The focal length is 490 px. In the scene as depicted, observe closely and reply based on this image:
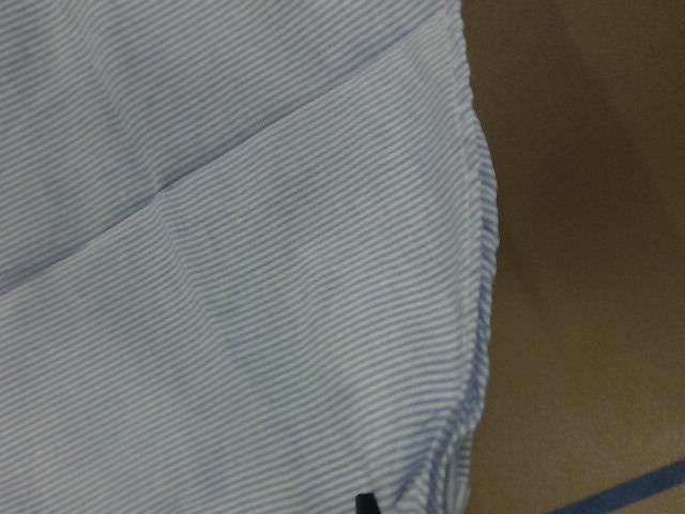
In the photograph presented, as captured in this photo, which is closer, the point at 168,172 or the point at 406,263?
the point at 406,263

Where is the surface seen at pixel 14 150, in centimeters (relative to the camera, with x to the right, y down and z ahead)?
(-13.4, -4.3, 20.1)

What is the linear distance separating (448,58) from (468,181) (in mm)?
47

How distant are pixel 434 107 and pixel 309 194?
2.30 inches

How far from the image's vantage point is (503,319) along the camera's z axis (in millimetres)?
202

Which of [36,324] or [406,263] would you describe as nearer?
[406,263]

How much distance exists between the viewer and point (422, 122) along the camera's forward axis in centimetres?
18.8

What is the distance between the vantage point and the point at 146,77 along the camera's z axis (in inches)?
7.70

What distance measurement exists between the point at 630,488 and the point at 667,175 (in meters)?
0.129

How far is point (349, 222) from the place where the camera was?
0.643ft

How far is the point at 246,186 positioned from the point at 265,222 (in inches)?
0.64

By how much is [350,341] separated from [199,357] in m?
0.067

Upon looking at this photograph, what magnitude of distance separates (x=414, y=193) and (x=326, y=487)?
0.371 feet

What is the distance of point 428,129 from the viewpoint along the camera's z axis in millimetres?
187

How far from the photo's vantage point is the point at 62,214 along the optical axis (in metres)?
0.204

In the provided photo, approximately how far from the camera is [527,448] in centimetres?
20.5

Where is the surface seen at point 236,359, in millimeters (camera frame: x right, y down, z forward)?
(-44, 43, 204)

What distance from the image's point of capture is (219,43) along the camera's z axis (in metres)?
0.192

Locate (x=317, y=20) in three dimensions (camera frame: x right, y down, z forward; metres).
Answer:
(-0.010, -0.090, 0.190)

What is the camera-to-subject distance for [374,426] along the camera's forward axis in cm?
17.2
